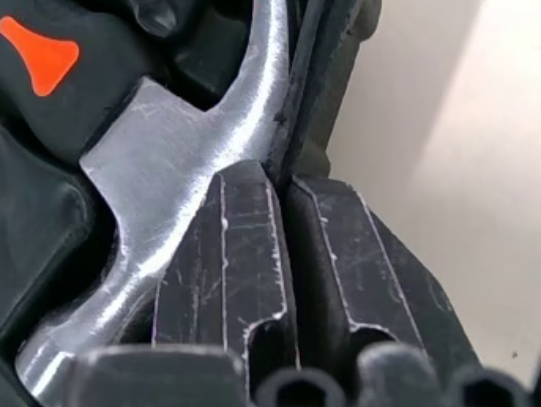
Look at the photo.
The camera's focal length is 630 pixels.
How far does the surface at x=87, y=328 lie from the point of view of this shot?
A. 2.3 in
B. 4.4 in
B
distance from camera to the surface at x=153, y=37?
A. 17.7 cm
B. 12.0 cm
B
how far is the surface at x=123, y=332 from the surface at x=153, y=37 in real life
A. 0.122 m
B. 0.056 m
B
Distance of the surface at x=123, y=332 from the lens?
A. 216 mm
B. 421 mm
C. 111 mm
C
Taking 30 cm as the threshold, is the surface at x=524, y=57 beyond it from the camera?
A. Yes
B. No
B
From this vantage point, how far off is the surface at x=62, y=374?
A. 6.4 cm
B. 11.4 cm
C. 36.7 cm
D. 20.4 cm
B
